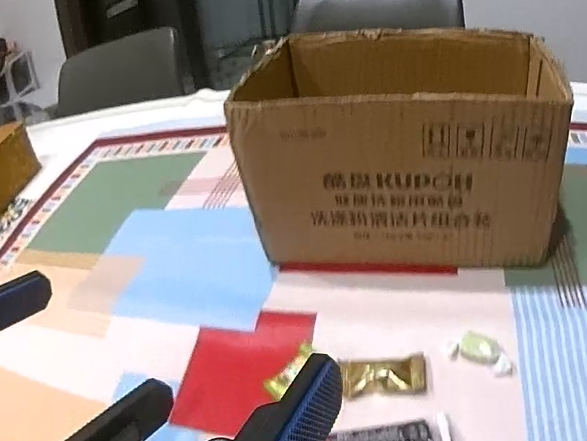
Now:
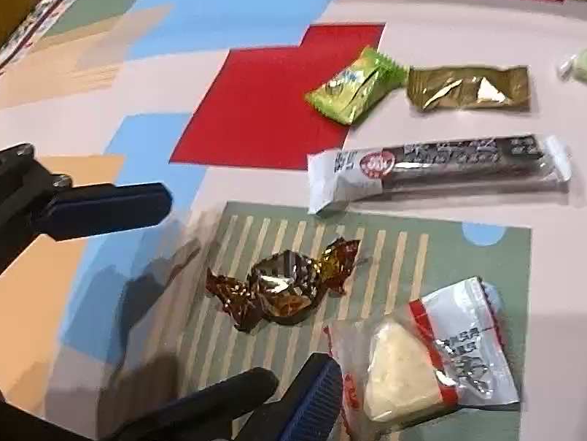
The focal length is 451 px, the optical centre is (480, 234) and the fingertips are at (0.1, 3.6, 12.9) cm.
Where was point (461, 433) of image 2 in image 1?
out of view
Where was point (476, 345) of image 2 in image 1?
out of view
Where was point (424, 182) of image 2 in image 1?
out of view
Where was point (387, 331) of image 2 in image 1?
out of view
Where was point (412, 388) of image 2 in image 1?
out of view
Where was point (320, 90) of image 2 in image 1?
[273, 379]
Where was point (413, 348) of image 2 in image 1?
out of view
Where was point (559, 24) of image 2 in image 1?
[452, 301]
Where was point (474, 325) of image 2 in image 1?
out of view
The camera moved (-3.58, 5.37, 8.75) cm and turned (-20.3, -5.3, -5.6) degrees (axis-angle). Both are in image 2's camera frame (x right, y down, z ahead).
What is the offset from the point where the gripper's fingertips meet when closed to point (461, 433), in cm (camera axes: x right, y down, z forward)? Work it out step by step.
Match in image 1: out of view, so can't triangulate
Depth by eye: about 13.8 cm
Right of the camera: about -0.6 cm
Down from the camera: about 6.5 cm
From the fingertips = (right, down, depth) - fingertips = (-0.6, 6.5, 13.8) - (0.1, 3.6, 12.9) = (-0.7, 2.9, 0.9) cm
Would closing now pinch that exact spot? no
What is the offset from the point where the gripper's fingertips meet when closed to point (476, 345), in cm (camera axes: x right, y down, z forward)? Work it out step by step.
Match in image 1: out of view, so can't triangulate
Depth by eye: about 14.2 cm
Right of the camera = (x - centre x) * depth / focal length = (476 - 480) * 14.2 / 451 = -0.1 cm
Down from the camera = (y - centre y) * depth / focal length = (345 - 234) * 14.2 / 451 = 3.5 cm
From the fingertips = (right, down, depth) - fingertips = (-0.1, 3.5, 14.2) - (0.1, 3.6, 12.9) = (-0.2, -0.1, 1.3) cm
Would closing now pinch that exact spot? maybe
